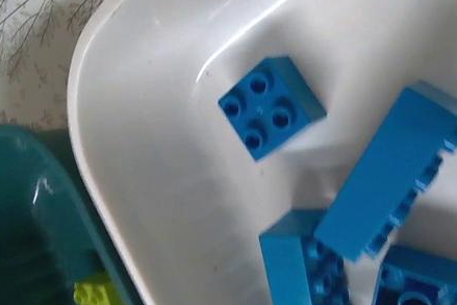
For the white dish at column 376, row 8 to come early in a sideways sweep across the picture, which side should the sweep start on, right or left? right
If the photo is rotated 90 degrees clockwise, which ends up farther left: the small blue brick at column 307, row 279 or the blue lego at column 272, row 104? the small blue brick
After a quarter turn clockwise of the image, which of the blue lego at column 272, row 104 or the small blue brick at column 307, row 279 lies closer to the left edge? the small blue brick
